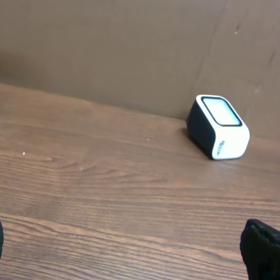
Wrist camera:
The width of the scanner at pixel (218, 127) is 5.6 inches.
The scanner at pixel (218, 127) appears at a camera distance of 18.7 inches.
